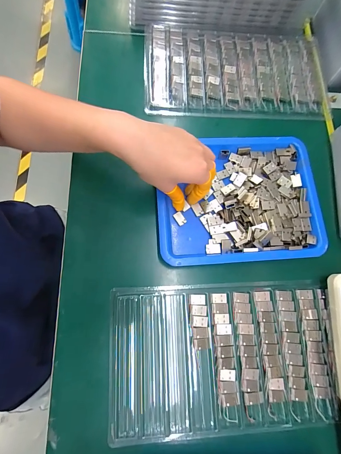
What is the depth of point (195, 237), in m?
0.319
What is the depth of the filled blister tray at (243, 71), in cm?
40.1
